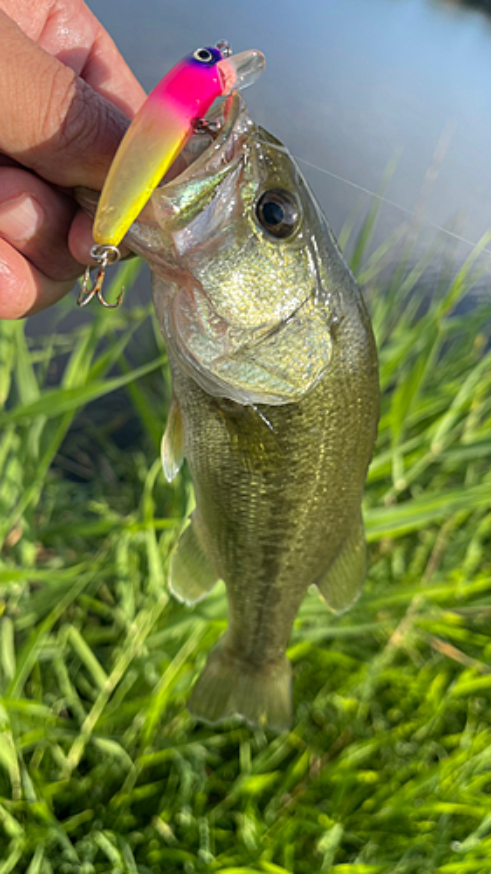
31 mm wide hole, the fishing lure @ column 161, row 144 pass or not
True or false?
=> True
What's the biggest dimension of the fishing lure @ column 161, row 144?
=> It's about 70 mm long.
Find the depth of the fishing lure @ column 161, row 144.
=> Close to 172 mm.
